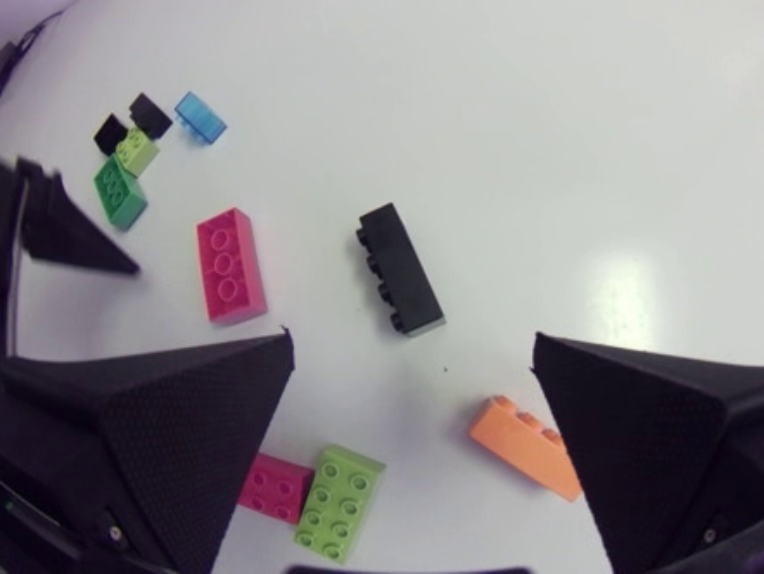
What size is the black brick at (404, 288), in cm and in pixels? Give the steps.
Physical span ≈ 6.4 cm
Edges: (371, 212), (423, 331)
Span in pixels = √((423 - 371)² + (331 - 212)²) = 130 px
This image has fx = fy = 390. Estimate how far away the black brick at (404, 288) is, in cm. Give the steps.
Distance = focal length × physical span / span in pixels = 390 × 6.4 / 130 = 19.2 cm
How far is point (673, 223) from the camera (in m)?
0.20
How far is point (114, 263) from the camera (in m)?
0.19
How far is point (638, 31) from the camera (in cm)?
25.1
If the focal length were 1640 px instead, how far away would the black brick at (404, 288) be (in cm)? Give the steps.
Distance = focal length × physical span / span in pixels = 1640 × 6.4 / 130 = 80.7 cm
